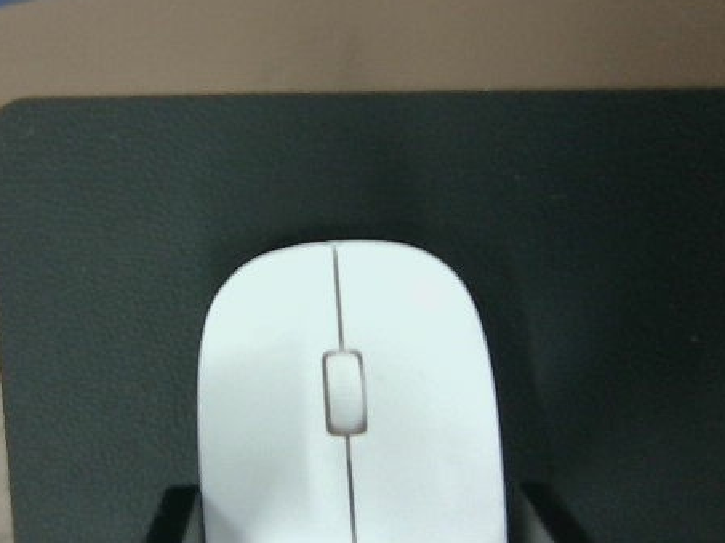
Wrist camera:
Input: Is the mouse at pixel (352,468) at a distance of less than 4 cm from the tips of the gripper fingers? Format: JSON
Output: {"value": true}
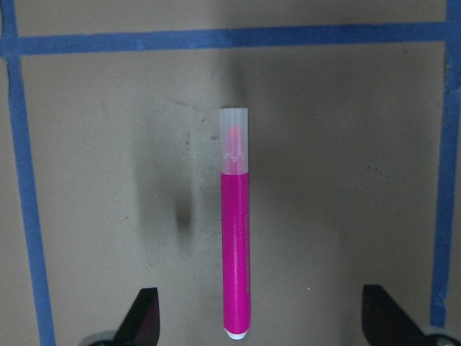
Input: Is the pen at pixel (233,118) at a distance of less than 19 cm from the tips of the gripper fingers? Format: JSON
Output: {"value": true}
